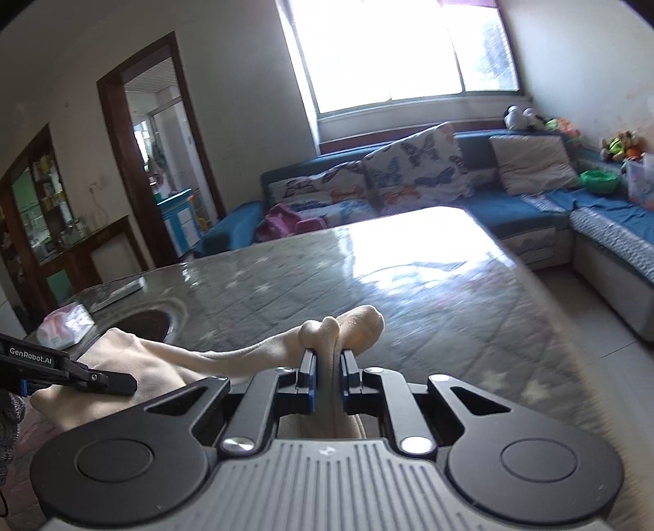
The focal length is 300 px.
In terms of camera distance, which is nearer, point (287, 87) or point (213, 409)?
point (213, 409)

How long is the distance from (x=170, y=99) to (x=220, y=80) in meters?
2.531

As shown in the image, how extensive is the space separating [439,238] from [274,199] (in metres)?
1.541

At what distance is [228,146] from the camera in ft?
6.249

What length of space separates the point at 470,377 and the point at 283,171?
6.184 ft

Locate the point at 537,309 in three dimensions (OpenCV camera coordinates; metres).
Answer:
(0.210, 0.025, 0.250)

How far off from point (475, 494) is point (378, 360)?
22.5cm

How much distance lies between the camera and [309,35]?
203.8 centimetres

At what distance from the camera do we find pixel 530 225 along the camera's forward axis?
3.903ft

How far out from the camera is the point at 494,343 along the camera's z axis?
23.5 centimetres

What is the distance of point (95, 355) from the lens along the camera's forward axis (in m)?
0.207

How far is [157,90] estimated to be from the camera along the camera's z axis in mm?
3202

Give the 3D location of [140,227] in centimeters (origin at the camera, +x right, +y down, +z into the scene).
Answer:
(-160.0, -48.7, 223.4)

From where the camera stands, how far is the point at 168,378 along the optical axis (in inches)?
8.29

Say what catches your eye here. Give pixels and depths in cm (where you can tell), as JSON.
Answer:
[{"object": "cloth", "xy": [339, 331]}, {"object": "blue sofa", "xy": [511, 204], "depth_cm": 136.5}, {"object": "tissue pack", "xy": [65, 326]}, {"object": "bright window", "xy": [408, 53]}, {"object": "flat remote", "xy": [122, 292], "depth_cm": 59.7}]

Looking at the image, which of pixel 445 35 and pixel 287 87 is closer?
pixel 287 87

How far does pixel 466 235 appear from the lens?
43.2 cm

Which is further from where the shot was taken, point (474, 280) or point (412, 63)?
point (412, 63)
